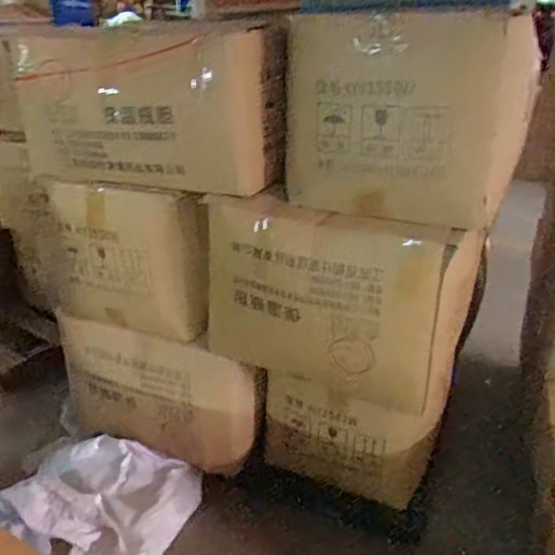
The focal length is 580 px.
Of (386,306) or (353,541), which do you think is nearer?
(386,306)

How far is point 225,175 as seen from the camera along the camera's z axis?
51.03 inches

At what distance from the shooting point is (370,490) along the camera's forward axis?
158.0 centimetres

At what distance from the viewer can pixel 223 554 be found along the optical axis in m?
1.762

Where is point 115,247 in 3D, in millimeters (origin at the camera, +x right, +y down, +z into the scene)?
(-424, -78, 1509)

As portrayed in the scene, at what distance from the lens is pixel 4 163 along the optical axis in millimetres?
2331

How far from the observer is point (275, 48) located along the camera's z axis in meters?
1.289

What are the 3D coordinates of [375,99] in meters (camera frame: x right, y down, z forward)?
(0.200, -0.363, 1.171)

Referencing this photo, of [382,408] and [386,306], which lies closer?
[386,306]

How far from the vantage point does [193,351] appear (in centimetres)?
155.3

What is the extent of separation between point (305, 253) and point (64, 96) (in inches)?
27.95

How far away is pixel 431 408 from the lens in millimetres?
1376

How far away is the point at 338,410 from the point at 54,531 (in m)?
0.803

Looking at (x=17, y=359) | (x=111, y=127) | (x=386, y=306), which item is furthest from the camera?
(x=17, y=359)

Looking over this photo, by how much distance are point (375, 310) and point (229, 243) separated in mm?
381

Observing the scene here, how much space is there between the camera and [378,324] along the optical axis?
125.6 centimetres

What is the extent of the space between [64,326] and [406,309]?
103.7 centimetres

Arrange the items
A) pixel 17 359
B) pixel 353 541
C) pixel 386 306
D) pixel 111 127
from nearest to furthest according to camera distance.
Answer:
pixel 386 306 → pixel 111 127 → pixel 353 541 → pixel 17 359

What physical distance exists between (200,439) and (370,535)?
55.0 centimetres

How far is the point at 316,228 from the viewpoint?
1.266m

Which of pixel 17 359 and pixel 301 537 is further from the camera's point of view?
pixel 17 359

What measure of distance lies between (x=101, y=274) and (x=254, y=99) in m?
0.638

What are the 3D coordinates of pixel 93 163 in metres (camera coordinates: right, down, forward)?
(-0.463, -0.286, 1.443)
